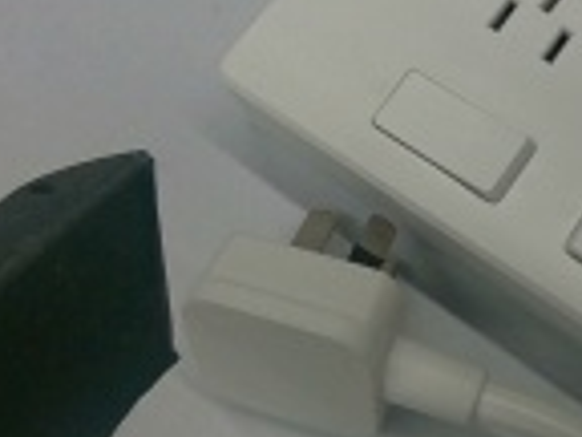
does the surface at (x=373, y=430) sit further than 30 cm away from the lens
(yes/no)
No.
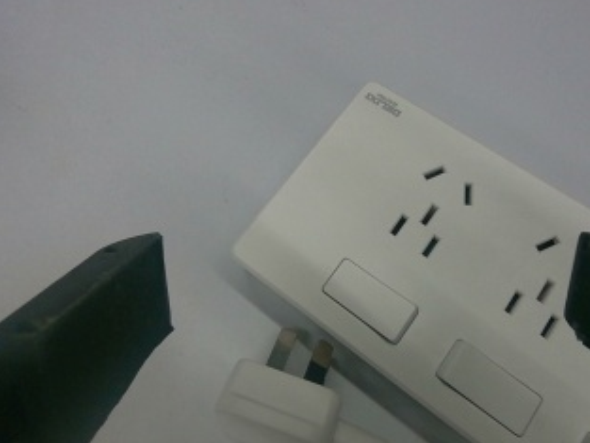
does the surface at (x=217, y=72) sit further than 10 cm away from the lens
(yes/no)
Yes.
